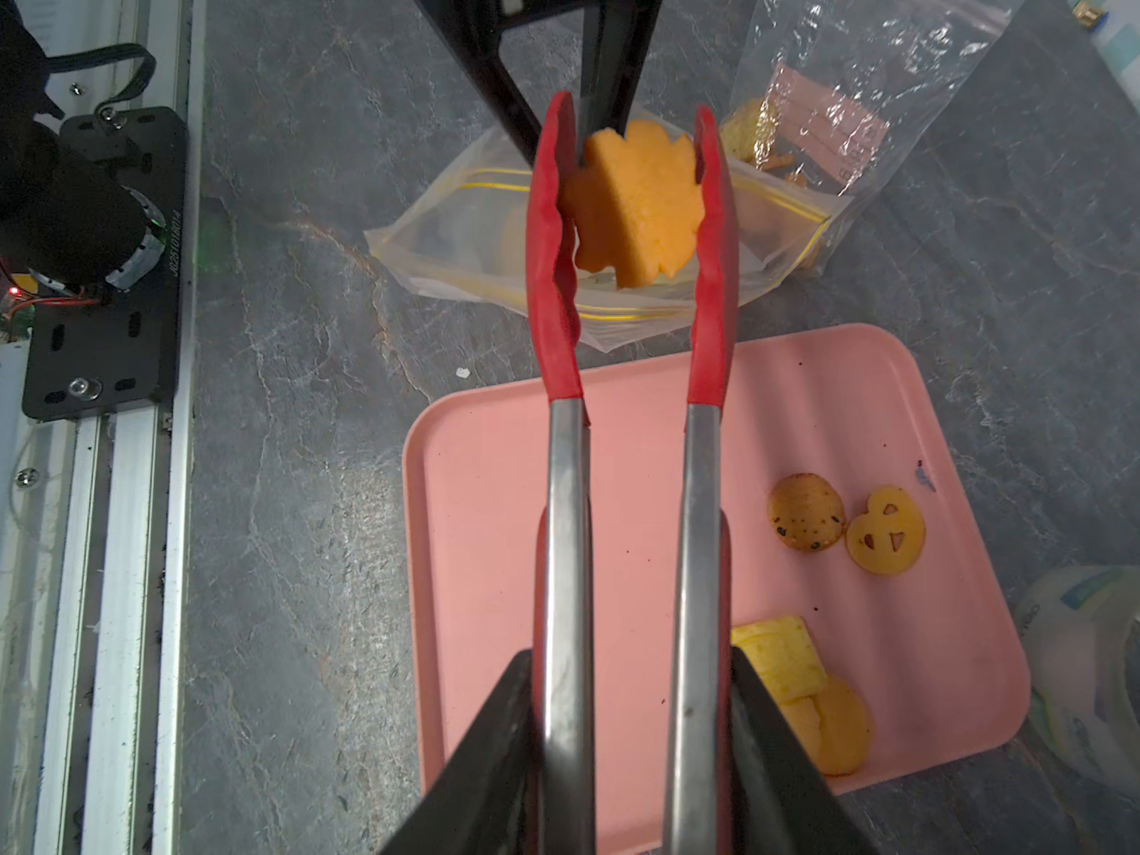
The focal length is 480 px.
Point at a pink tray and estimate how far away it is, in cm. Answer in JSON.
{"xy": [829, 405], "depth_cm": 29.6}
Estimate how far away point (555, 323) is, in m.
0.09
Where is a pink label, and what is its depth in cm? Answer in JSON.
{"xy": [829, 126], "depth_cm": 28.7}
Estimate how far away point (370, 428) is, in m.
0.28
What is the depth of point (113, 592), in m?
0.25
